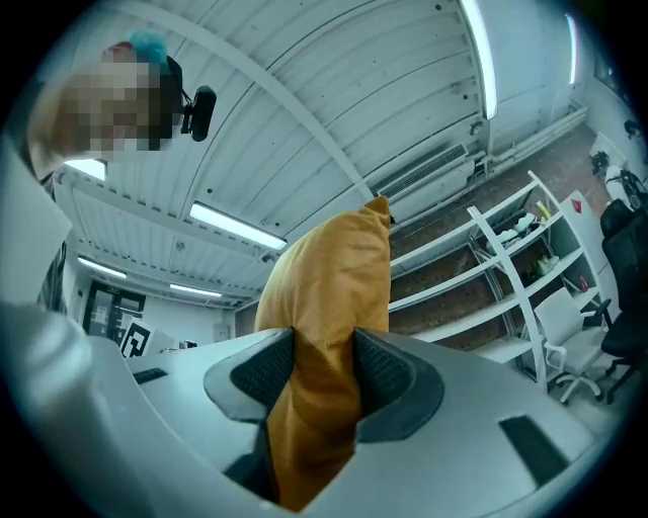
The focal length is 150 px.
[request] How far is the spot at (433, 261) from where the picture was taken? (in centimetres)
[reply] About 179 cm
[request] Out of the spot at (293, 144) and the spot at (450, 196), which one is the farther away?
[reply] The spot at (450, 196)
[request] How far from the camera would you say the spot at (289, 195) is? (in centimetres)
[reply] About 180 cm
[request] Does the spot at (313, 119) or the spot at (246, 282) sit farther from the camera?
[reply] The spot at (246, 282)
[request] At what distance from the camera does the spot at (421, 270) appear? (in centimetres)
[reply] About 187 cm
